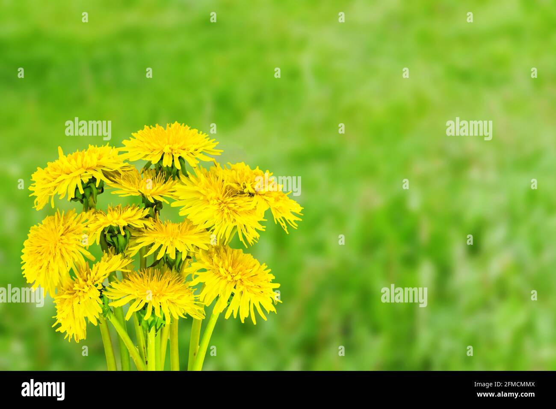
**I'd like the distance from the camera to the yellow dandelion flower near (156, 295). Tell me briefly.**
The camera is 38.3 centimeters from the yellow dandelion flower near (156, 295).

**Depth reading at the bouquet of dandelions? Tell me briefly.**
I'd estimate 39.3 centimeters.

**Check whether the distance from the camera to the surface at (235, 191) exceeds 20 centimeters.**
yep

**Compute the depth of the surface at (137, 147) in camera coordinates. Tell me briefly.**
Somewhere near 40.5 centimeters.

